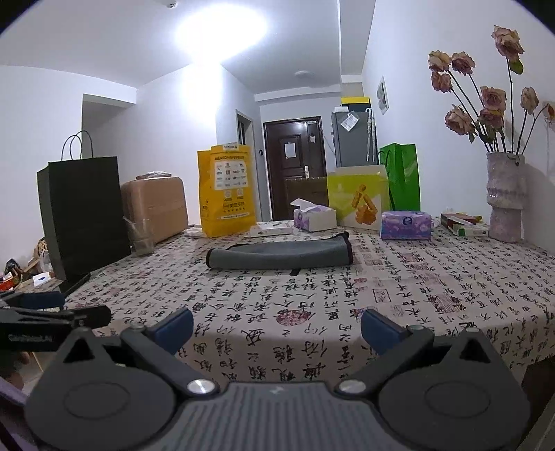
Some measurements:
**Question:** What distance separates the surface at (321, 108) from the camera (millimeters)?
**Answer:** 4499 millimeters.

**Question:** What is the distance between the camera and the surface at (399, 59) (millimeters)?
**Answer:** 1345 millimeters.

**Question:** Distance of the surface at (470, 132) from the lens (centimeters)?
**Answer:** 45.1 centimeters.

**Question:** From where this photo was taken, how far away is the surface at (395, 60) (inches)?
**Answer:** 57.3 inches.

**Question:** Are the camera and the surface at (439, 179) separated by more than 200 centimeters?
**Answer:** No.

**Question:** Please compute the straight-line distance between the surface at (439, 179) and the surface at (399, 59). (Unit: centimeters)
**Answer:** 101.3 centimeters.

